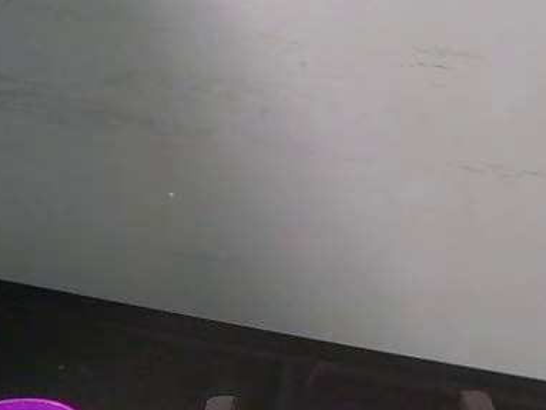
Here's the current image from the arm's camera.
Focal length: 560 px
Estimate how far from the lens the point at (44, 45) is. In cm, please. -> 84.3 centimetres
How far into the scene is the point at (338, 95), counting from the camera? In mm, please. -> 756 millimetres
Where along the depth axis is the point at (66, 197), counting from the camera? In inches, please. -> 35.0 inches
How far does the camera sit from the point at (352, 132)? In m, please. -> 0.763 metres
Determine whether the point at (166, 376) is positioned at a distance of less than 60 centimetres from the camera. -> yep
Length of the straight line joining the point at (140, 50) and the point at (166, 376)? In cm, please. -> 52.0 centimetres
